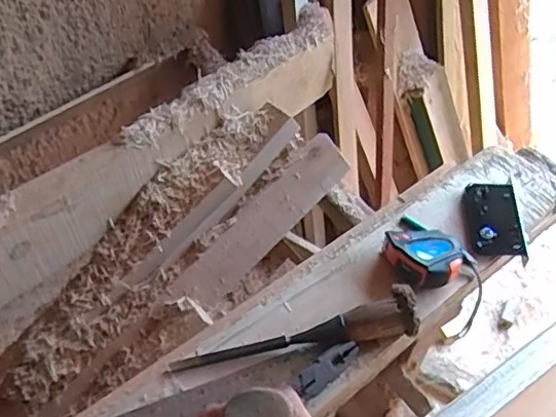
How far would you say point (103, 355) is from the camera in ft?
2.890

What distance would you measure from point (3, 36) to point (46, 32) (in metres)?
0.070

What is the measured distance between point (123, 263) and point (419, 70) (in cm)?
77.9

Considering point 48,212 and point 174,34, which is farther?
point 174,34

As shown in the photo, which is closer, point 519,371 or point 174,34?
point 519,371

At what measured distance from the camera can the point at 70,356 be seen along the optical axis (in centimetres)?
88.1

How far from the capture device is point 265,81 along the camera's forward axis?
3.181 feet

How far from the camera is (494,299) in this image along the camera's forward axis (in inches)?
59.64

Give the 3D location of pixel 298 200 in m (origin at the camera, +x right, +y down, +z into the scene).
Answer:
(0.032, -0.012, 0.928)

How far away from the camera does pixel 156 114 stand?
34.72 inches

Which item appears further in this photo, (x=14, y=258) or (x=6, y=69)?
(x=6, y=69)

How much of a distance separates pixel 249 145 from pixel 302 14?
1.129 ft

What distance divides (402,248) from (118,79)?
0.644 metres

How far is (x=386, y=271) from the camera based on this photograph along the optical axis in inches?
28.64

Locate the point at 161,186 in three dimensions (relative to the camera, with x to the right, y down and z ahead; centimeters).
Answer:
(-17.2, -3.3, 89.5)

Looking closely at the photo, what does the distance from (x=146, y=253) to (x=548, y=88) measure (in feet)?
6.209

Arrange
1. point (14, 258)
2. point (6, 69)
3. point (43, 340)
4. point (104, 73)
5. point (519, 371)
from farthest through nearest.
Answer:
point (104, 73) → point (6, 69) → point (43, 340) → point (14, 258) → point (519, 371)

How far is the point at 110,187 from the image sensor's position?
2.794 feet

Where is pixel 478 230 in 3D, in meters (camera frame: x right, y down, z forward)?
(0.257, 0.028, 0.772)

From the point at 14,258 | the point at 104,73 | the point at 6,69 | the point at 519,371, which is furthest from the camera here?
the point at 104,73

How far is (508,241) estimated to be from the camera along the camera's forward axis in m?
0.752

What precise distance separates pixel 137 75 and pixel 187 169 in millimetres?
334

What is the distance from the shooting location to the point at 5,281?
0.801 meters
